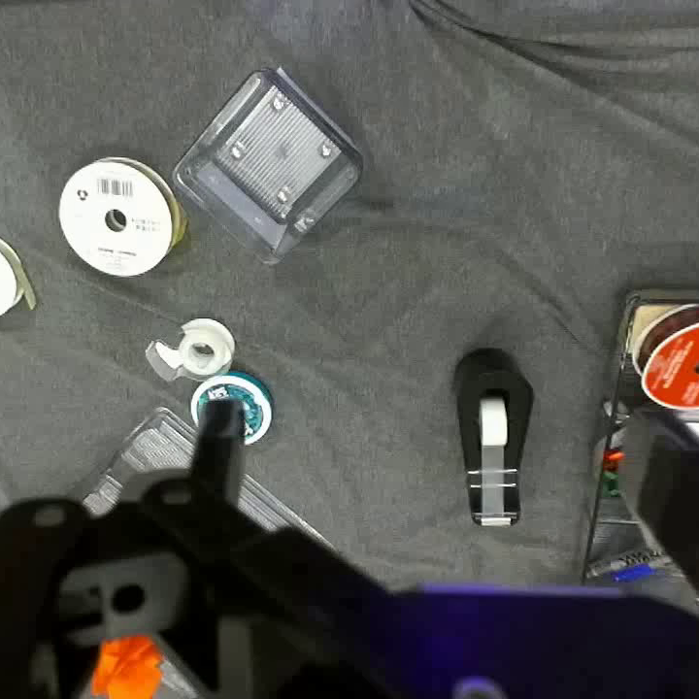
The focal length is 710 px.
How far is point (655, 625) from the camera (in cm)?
9.0
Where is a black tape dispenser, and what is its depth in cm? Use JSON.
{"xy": [493, 447], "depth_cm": 61.3}
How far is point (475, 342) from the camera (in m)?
0.65
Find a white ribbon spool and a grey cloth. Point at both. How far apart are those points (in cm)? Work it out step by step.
White ribbon spool: pixel (94, 217), depth ≈ 62.9 cm
Grey cloth: pixel (414, 311), depth ≈ 64.7 cm
Gap across the image ≈ 29.6 cm
Depth gap = 64.7 − 62.9 = 1.8 cm
Distance = √(gap across the image² + depth gap²) = √(29.6² + 1.8²) = 29.7 cm
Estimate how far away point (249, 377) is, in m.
0.70
